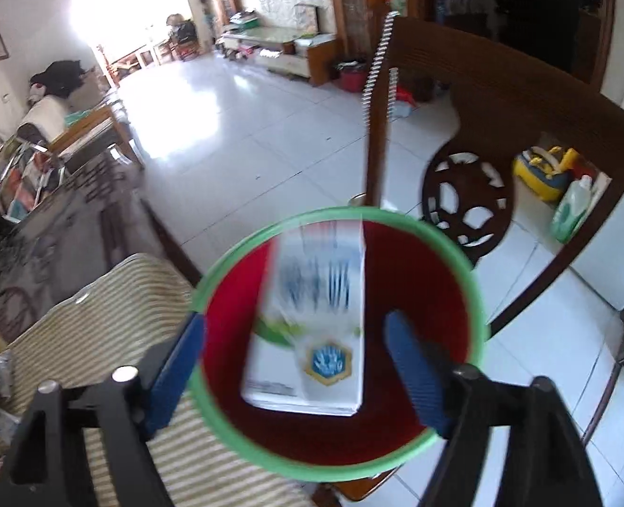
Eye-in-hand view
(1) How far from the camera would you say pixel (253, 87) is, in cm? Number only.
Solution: 238
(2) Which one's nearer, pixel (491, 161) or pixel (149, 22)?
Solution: pixel (491, 161)
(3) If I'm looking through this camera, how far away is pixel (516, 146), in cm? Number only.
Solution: 29
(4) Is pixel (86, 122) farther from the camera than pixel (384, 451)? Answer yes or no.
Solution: yes
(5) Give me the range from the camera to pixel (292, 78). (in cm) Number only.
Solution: 237
